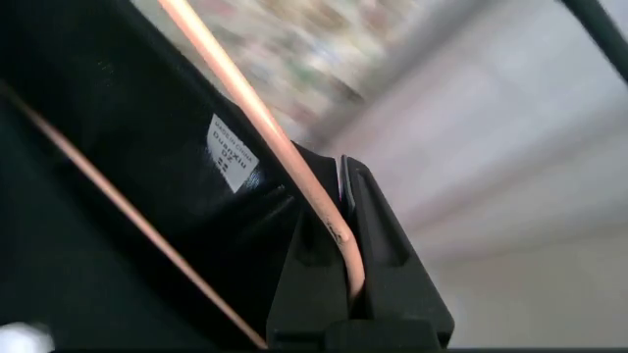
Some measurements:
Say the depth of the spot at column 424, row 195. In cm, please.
Approximately 108 cm.
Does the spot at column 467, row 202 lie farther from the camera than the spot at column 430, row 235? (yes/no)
No.
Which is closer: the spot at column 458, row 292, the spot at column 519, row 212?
The spot at column 519, row 212.
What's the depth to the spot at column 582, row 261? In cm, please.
Approximately 101 cm.
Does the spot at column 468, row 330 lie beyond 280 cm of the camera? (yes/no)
No.
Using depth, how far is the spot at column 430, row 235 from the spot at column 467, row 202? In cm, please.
Approximately 27 cm.
